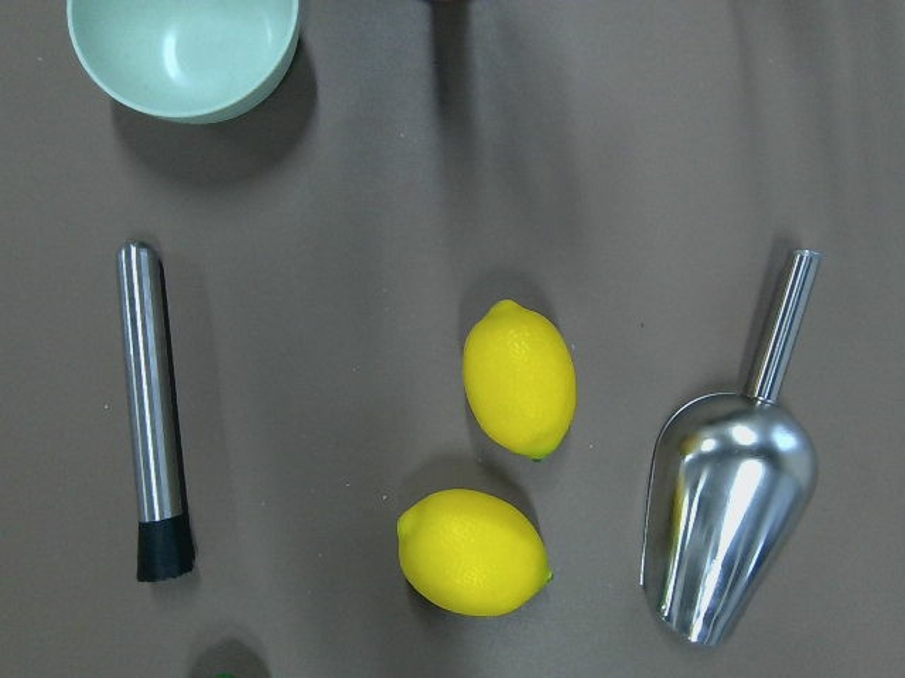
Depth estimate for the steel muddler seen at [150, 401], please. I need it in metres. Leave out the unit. 0.400
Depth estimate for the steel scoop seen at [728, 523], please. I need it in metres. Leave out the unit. 0.383
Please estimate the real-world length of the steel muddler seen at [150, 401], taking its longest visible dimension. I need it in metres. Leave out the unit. 0.203
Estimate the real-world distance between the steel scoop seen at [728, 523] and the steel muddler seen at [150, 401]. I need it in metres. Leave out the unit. 0.354
